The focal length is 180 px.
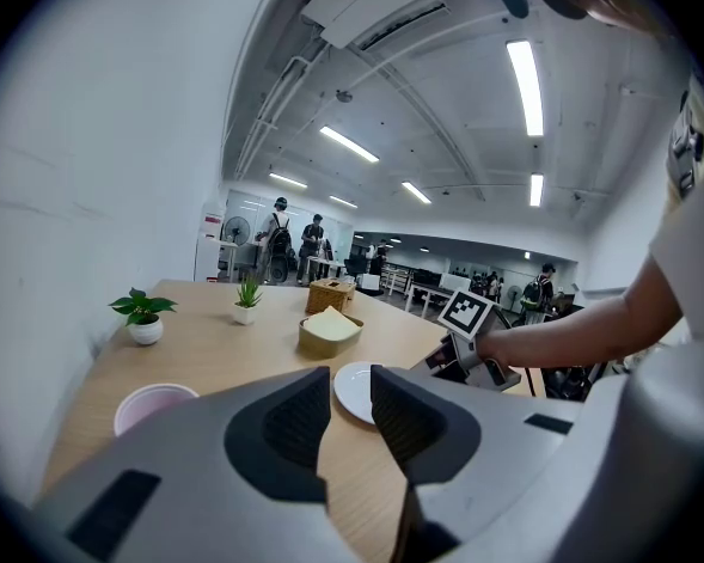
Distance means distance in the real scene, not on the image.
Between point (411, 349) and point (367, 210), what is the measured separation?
559.7 centimetres

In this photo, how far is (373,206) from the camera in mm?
5486

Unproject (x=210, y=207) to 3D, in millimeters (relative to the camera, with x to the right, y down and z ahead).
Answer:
(-1756, -929, 1805)

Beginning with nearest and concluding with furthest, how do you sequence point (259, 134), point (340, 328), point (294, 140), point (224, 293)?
point (340, 328) → point (224, 293) → point (259, 134) → point (294, 140)

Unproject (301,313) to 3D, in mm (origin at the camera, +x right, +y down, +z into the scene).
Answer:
(-162, 105, 564)

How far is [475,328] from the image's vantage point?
225 millimetres

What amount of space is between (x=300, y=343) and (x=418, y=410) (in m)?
0.363

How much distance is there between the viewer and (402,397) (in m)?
0.070

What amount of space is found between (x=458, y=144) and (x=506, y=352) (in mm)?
3955

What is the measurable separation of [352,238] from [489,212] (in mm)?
4039

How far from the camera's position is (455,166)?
3.356m

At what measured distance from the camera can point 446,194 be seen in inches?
168.98

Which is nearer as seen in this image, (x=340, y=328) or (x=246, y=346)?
(x=246, y=346)

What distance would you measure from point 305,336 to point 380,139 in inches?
163.17

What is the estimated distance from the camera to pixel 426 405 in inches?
2.23

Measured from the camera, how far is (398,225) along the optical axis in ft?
17.140

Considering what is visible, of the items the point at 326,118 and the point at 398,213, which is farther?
the point at 398,213

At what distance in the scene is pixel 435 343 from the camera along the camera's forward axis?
0.538 metres

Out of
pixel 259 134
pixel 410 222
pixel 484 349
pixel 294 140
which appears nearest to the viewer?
pixel 484 349

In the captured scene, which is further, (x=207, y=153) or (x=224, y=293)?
(x=207, y=153)

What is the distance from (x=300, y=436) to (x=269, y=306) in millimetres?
544

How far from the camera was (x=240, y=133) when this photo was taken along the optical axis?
260.4 centimetres

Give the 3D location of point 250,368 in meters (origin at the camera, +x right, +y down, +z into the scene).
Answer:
(-0.170, 0.147, 0.261)
